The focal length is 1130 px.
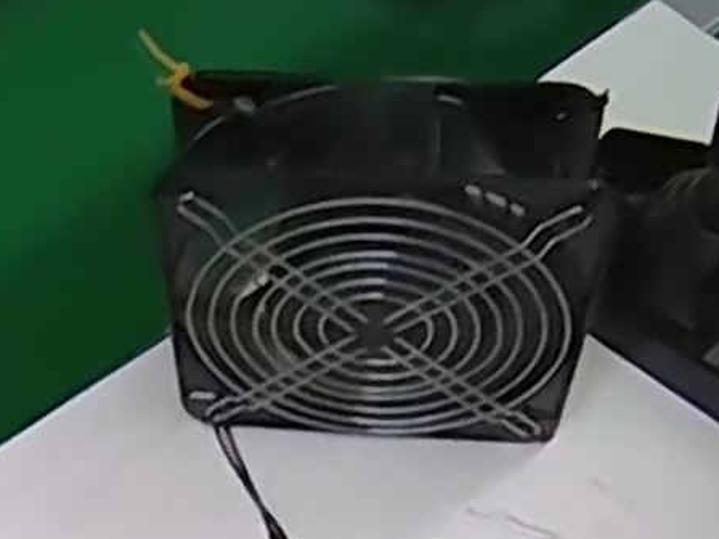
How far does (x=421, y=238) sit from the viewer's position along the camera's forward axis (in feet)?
1.237

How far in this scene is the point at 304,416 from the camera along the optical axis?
455 mm

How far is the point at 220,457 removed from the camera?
46.1 cm

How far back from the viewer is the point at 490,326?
0.411 m

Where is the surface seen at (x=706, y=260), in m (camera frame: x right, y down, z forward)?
(0.138, -0.004, 0.472)

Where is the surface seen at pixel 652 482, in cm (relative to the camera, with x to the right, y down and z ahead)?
(11.4, 8.3, 46.4)

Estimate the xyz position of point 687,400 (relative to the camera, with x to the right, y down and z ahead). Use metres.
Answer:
(0.133, 0.053, 0.484)

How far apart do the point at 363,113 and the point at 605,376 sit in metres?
0.194

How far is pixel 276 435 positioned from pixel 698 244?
0.186 m

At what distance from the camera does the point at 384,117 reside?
1.233 feet

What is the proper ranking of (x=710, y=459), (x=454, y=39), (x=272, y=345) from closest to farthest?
1. (x=272, y=345)
2. (x=710, y=459)
3. (x=454, y=39)

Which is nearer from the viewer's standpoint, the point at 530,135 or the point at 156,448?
the point at 530,135

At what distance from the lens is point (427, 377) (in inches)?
17.07

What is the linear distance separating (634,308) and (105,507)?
23.3 cm

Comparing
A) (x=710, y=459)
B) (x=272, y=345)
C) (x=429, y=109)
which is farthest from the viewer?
(x=710, y=459)

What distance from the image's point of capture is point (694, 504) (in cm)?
46.0

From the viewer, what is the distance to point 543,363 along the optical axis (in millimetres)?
428

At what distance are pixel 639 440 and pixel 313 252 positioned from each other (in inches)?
6.85

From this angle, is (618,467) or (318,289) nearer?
(318,289)

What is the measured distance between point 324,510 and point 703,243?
0.184 metres

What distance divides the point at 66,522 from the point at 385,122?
20.3cm

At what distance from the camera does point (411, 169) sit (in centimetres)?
37.1

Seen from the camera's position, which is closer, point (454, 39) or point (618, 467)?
point (618, 467)
